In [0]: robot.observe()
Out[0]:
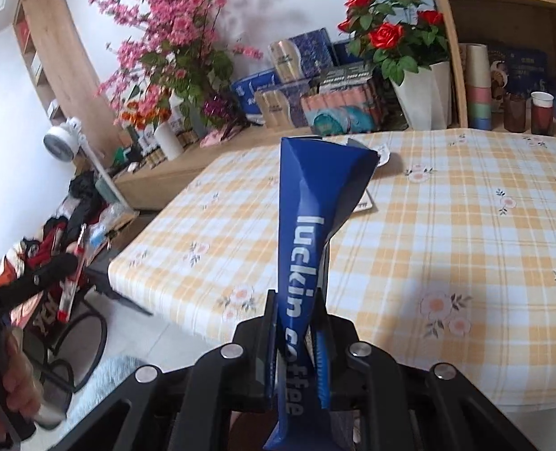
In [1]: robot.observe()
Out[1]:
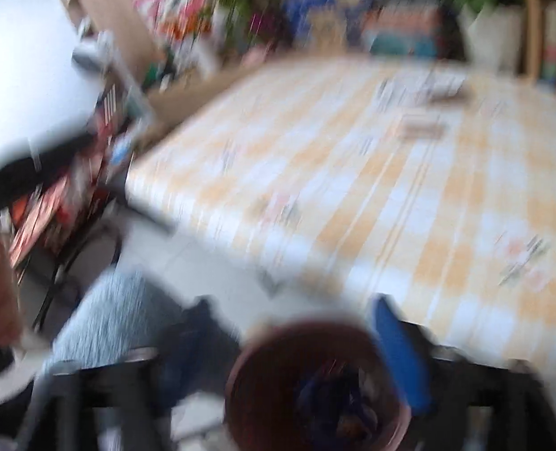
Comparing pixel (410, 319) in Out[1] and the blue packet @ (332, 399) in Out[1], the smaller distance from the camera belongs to pixel (410, 319) in Out[1].
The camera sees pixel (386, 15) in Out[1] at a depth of 57.3 centimetres.
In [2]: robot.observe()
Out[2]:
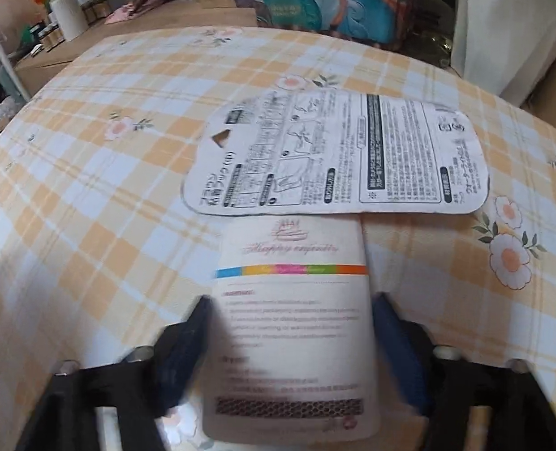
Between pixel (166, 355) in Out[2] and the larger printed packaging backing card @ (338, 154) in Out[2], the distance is 12.2 centimetres.
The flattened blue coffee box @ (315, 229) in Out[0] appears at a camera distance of 9.4 centimetres.
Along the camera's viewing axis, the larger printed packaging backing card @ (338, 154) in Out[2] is 14.1 centimetres out.
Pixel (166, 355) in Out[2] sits 7.4 centimetres from the camera.
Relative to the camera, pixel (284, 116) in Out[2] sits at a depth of 17.4 centimetres.
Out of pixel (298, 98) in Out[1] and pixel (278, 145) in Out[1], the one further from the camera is pixel (298, 98) in Out[1].
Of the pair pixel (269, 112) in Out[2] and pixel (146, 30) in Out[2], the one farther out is pixel (146, 30) in Out[2].
